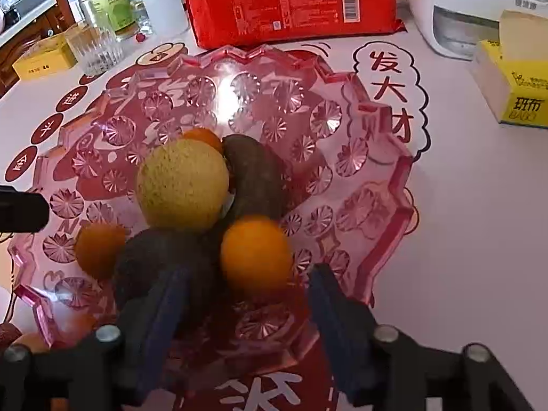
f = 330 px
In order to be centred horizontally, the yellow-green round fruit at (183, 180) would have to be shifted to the right.
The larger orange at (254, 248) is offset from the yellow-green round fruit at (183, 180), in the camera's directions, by 4.0 cm to the right, 3.4 cm down and 2.1 cm back.
